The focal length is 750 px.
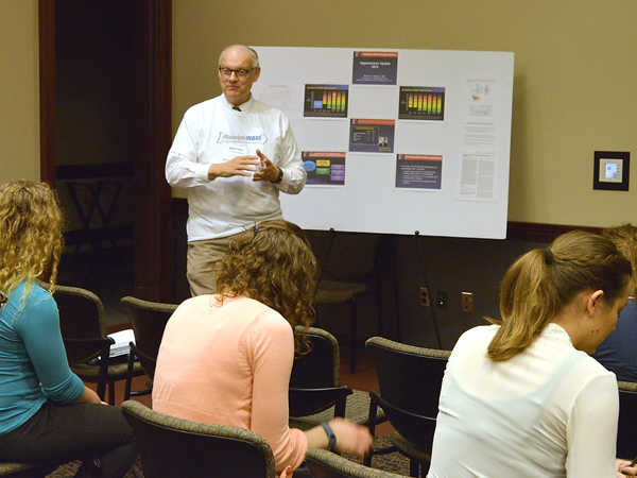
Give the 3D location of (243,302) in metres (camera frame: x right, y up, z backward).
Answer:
(-0.18, -0.15, -1.80)

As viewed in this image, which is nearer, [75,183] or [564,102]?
[564,102]

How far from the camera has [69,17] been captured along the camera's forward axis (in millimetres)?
8016

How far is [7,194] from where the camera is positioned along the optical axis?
2.10 m

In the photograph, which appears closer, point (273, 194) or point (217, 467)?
point (217, 467)

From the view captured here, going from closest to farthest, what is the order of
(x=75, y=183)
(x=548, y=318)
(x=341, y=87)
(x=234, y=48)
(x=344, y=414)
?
(x=548, y=318), (x=344, y=414), (x=234, y=48), (x=341, y=87), (x=75, y=183)

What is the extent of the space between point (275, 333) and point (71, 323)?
1381mm

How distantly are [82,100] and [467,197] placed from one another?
5.32m

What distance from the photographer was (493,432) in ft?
4.49

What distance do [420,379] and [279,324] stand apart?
25.2 inches

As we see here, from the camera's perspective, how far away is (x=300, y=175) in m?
3.90

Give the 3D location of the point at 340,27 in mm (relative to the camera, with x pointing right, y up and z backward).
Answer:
(148, 1439, -5074)

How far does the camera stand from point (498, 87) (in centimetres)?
439

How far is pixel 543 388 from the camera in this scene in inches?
51.4

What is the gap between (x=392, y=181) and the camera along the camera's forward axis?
4.49m

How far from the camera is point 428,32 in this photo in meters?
4.85

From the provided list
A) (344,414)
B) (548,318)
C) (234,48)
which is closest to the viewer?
(548,318)

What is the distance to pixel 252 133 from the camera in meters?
3.85

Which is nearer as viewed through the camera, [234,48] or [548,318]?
[548,318]

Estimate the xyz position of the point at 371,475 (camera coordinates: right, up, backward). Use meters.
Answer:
(0.09, -0.40, -1.25)

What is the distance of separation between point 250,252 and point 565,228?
10.5 ft

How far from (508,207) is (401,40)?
4.27 ft

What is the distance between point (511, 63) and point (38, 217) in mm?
3115
